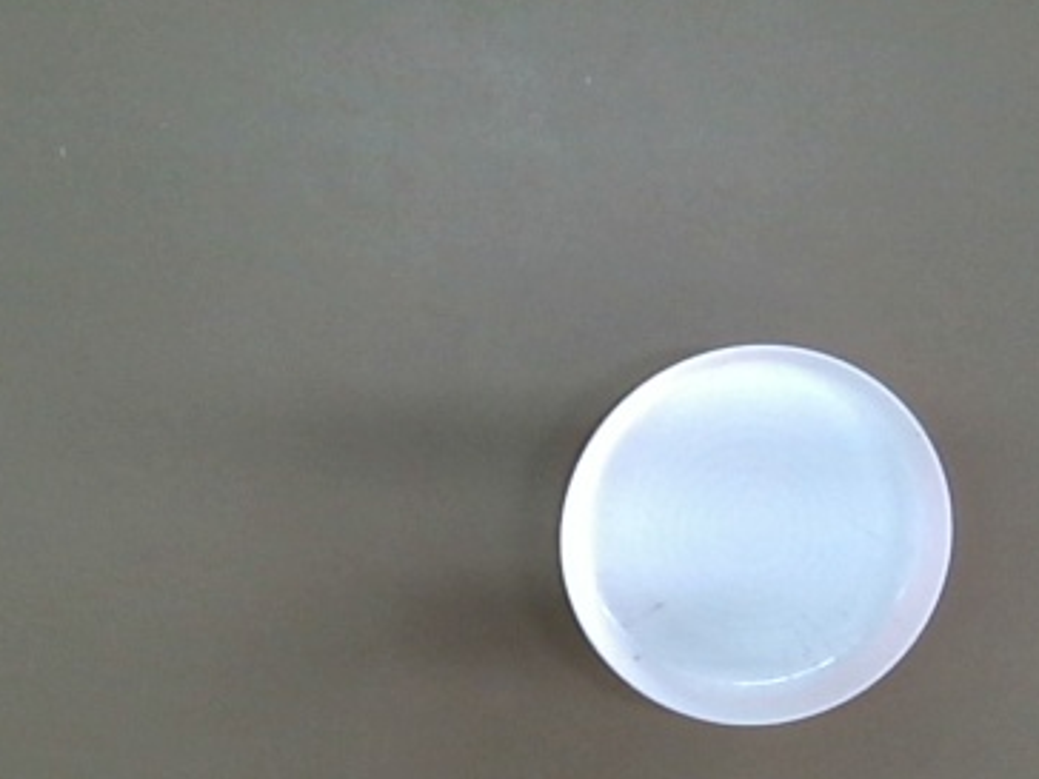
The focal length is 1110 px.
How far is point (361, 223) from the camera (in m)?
0.508
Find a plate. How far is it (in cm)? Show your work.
Location: (754, 517)
Edge pixels: (560, 535), (951, 535)
Size in pixels = 951 − 560 = 391 px
Real size ≈ 18.5 cm
Distance from the camera = focal length × real size / size in pixels = 1110 × 18.5 / 391 = 52.5 cm
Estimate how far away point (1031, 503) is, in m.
0.539
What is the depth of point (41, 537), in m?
0.532
